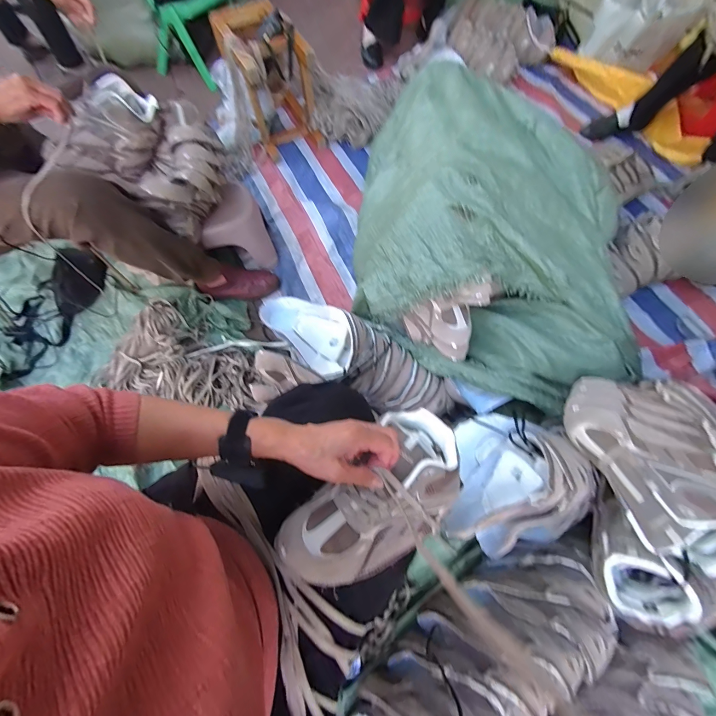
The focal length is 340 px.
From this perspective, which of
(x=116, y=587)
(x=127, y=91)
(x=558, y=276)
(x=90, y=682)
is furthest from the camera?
(x=127, y=91)

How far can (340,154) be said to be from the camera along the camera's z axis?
131.5cm

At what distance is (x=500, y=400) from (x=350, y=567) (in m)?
0.511

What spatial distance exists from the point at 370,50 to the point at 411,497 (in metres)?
1.888

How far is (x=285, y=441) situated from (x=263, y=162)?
126.7cm

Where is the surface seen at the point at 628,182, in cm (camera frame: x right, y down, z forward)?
(81.9, -53.0, 102.9)

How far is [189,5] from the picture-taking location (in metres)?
1.340

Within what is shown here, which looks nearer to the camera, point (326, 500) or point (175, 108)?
point (326, 500)

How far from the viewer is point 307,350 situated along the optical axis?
0.797 meters

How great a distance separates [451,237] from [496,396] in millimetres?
374

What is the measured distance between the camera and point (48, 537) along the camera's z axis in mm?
194

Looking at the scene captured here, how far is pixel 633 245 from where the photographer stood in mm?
892

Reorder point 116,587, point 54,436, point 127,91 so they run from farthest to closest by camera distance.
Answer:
point 127,91
point 54,436
point 116,587

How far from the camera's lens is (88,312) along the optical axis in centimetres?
99.1

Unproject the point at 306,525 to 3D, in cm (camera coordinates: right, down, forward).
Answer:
(-6.2, 20.2, 41.1)

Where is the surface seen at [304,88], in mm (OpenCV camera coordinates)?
(-197, -996, 1258)

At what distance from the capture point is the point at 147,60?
1635mm

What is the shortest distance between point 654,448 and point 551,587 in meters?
0.301

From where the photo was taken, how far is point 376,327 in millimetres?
820

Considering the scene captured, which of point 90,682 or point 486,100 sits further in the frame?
point 486,100

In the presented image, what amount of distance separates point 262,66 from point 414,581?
1538 millimetres

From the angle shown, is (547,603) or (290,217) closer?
(547,603)

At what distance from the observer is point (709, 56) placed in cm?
87.1
